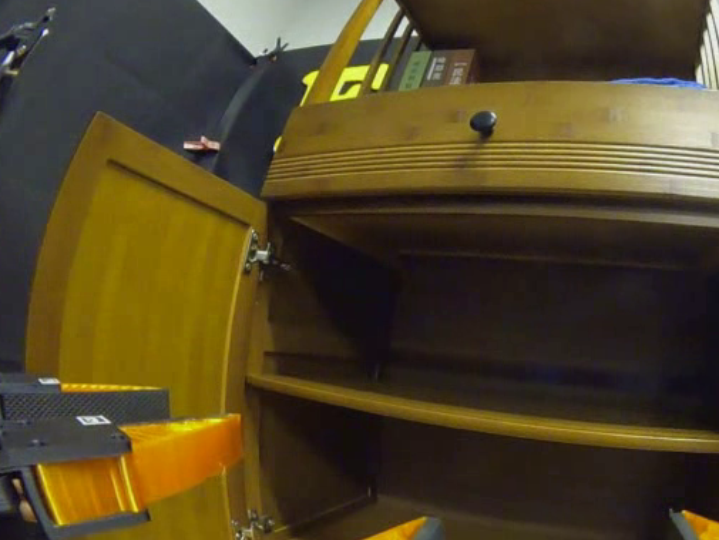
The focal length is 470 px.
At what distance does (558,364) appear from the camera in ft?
2.231

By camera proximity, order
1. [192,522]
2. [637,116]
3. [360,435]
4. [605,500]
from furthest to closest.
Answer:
1. [360,435]
2. [605,500]
3. [192,522]
4. [637,116]

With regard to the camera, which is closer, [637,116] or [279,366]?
[637,116]

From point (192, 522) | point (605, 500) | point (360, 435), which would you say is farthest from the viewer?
point (360, 435)

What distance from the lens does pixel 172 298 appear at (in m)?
0.450

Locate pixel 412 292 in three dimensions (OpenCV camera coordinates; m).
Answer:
(0.098, 0.048, 0.850)

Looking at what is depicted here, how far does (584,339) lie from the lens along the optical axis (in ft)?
2.197

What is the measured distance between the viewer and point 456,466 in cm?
74.8

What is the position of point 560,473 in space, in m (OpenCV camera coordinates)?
(0.319, 0.400, 0.652)

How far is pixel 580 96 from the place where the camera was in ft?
1.306

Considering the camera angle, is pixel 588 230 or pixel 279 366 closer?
pixel 588 230

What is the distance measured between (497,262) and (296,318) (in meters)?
0.377

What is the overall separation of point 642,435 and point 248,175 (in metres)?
1.092

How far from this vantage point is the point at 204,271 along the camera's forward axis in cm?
48.5

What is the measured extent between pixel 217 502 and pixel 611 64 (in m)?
1.090

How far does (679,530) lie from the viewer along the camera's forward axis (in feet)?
0.293

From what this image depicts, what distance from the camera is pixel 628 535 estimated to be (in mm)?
558

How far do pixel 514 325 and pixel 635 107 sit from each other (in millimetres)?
479

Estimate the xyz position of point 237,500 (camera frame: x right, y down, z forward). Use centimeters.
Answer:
(-18.7, 31.0, 50.7)

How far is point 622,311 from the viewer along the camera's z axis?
0.650m

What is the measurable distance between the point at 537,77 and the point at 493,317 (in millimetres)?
592

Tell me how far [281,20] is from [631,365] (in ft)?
5.701

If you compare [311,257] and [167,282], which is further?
[311,257]
